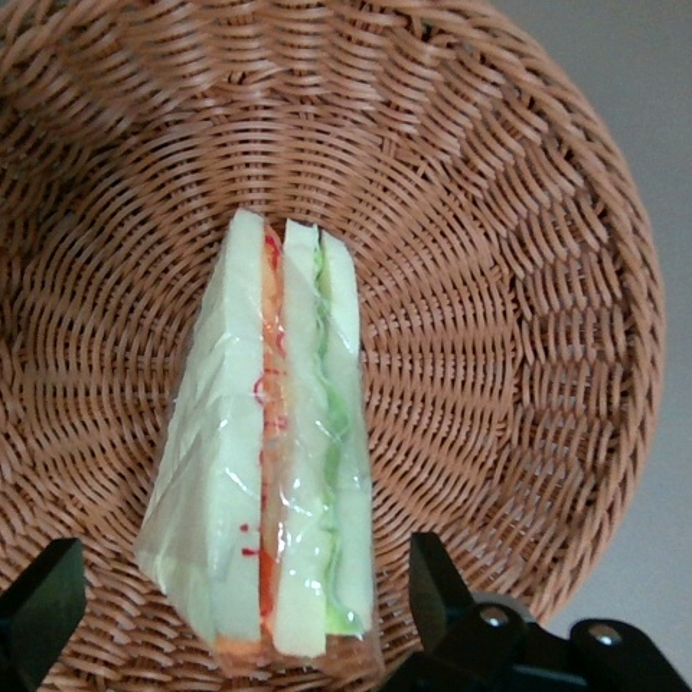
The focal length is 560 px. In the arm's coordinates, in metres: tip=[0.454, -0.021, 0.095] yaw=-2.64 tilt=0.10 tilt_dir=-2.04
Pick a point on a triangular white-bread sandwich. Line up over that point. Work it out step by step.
Triangular white-bread sandwich: at (273, 460)
Spot straight below the gripper: (285, 532)
Error right in the image ≈ -0.003 m
Error up in the image ≈ 0.024 m
Image right, in the arm's axes = (cos(yaw), sin(yaw)) = (cos(-2.64), sin(-2.64)) = (-0.877, -0.481)
Image up, in the arm's axes = (-sin(yaw), cos(yaw)) = (0.481, -0.877)
Move = error right * image right + error up * image up = -0.003 * (-0.877, -0.481) + 0.024 * (0.481, -0.877) = (0.014, -0.020) m
New position = tip + move = (0.454, -0.021) + (0.014, -0.020) = (0.468, -0.041) m
Length of the move = sqrt(0.014^2 + (-0.020)^2) = 0.024 m
Lined up already (within 0.02 m)? 0.024 >= 0.02, so no
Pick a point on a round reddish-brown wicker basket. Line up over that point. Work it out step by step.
Round reddish-brown wicker basket: at (511, 216)
Spot straight below the gripper: (285, 532)
Error right in the image ≈ 0.097 m
Error up in the image ≈ 0.100 m
Image right, in the arm's axes = (cos(yaw), sin(yaw)) = (cos(-2.64), sin(-2.64)) = (-0.877, -0.481)
Image up, in the arm's axes = (-sin(yaw), cos(yaw)) = (0.481, -0.877)
Move = error right * image right + error up * image up = 0.097 * (-0.877, -0.481) + 0.100 * (0.481, -0.877) = (-0.037, -0.134) m
New position = tip + move = (0.454, -0.021) + (-0.037, -0.134) = (0.417, -0.155) m
Length of the move = sqrt((-0.037)^2 + (-0.134)^2) = 0.139 m
Lined up already (within 0.02 m)? 0.139 >= 0.02, so no
